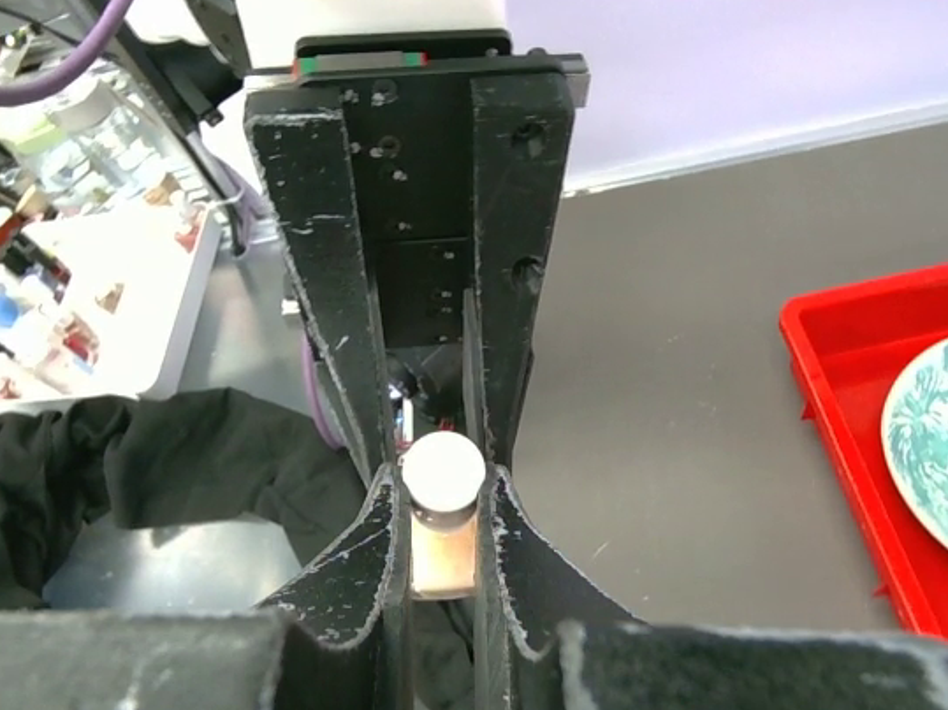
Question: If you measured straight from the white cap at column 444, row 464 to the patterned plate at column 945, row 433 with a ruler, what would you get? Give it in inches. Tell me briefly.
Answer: 21.1 inches

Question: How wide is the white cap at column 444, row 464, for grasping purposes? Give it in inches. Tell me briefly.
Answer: That'd be about 0.6 inches.

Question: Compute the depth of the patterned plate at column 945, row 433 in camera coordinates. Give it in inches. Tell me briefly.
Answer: Depth: 20.5 inches.

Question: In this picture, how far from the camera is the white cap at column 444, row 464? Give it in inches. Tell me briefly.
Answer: It's about 5.1 inches away.

